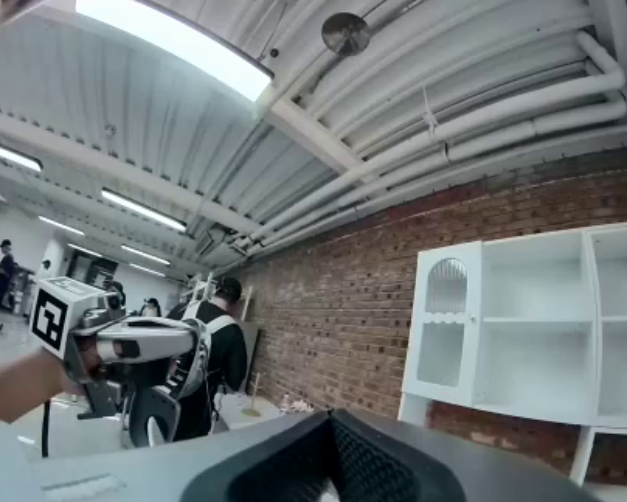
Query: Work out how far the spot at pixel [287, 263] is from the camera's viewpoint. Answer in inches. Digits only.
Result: 118.1
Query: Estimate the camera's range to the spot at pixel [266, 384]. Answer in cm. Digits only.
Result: 242.0
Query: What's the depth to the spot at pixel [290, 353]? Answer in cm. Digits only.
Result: 223.4
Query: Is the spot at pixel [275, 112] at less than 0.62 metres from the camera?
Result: no
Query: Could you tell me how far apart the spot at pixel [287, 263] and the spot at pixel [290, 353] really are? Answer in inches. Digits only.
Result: 46.1
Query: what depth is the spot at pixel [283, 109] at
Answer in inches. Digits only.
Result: 61.0
